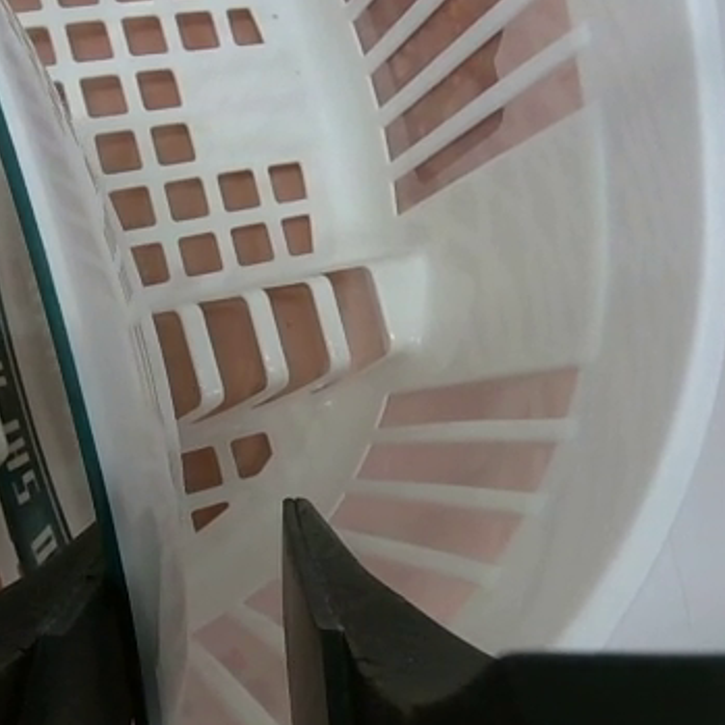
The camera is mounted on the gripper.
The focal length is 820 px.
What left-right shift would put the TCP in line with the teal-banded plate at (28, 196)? left 21 mm
